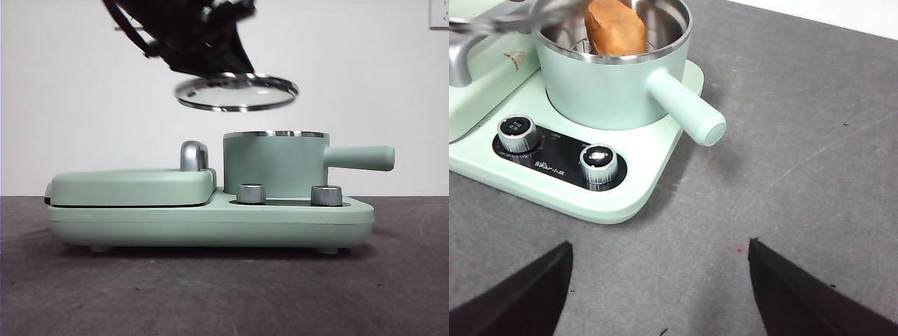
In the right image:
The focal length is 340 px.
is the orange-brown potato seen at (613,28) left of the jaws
yep

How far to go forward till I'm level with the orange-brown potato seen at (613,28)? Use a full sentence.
Counting only the direction the gripper points, the orange-brown potato seen at (613,28) is ahead of the jaw tips by 26.0cm.

